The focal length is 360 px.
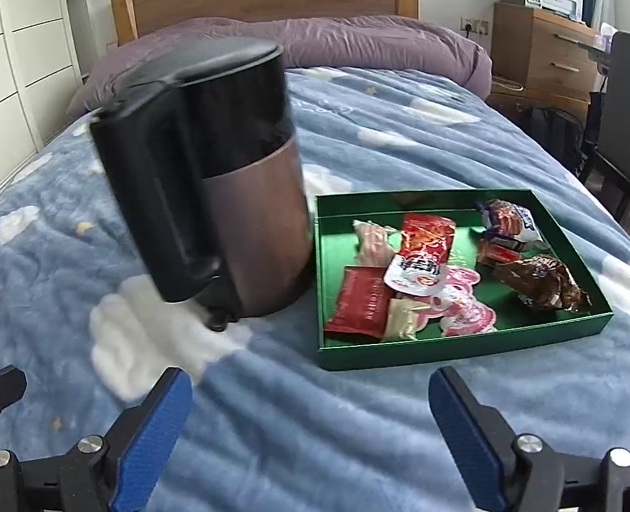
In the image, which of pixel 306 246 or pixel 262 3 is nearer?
pixel 306 246

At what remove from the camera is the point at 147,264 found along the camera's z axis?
219 millimetres

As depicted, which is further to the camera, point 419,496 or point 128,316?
point 128,316

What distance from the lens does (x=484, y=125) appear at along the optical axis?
0.661m

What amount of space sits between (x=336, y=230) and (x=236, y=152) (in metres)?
0.206

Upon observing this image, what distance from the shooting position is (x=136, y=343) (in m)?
0.308

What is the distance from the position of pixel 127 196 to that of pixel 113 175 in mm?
15

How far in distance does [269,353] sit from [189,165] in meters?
0.166

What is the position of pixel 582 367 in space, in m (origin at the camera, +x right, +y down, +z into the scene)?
(0.248, 0.099, 0.246)

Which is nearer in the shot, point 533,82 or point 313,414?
point 313,414

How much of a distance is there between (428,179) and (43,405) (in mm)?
552

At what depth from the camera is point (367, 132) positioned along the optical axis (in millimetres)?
614

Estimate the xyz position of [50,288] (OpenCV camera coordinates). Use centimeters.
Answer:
(-34.5, 3.7, 36.9)

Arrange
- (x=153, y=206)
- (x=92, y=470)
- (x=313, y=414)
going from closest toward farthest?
1. (x=92, y=470)
2. (x=153, y=206)
3. (x=313, y=414)

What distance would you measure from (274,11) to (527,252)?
165.9cm

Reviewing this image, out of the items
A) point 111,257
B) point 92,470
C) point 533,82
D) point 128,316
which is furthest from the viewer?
point 533,82

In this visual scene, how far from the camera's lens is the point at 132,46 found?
1204 millimetres

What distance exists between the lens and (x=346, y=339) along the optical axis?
12.06 inches

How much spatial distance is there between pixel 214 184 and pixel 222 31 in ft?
4.438

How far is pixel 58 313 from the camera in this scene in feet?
1.100

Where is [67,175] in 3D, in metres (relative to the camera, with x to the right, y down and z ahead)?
(-0.545, -0.187, 0.630)

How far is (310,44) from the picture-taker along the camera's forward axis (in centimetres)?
105.4

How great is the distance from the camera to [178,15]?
1.394m
